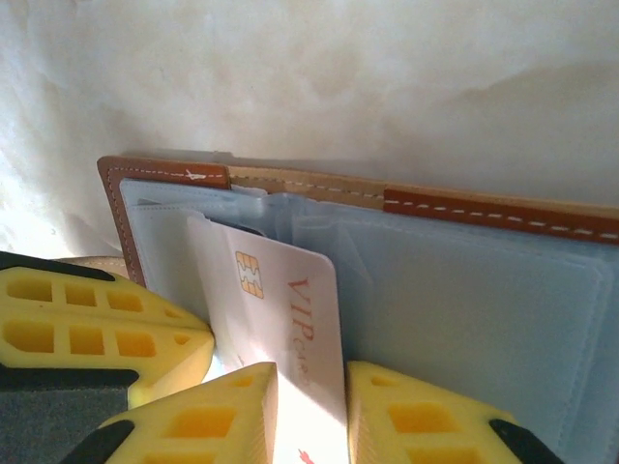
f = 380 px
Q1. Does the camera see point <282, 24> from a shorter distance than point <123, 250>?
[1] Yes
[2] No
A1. [1]

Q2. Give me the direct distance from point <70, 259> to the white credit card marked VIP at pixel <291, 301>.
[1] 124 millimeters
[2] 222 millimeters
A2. [1]

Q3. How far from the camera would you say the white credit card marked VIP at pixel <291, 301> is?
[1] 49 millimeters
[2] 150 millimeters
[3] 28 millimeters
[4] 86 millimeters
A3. [4]

